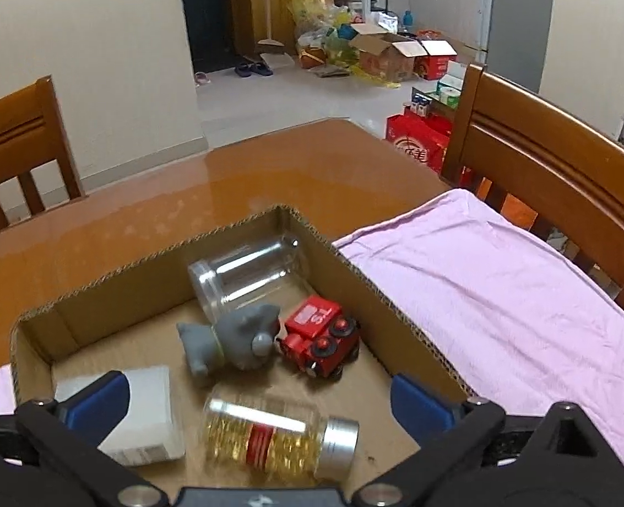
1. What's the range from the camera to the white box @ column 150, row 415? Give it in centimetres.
about 21.7 cm
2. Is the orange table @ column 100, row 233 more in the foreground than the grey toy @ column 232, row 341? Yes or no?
no
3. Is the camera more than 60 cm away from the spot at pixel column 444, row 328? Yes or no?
no
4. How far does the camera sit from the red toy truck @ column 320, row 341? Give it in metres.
about 0.273 m
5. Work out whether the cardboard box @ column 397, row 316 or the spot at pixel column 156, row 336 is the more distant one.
the spot at pixel column 156, row 336
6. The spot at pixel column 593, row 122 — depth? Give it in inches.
about 51.0 in
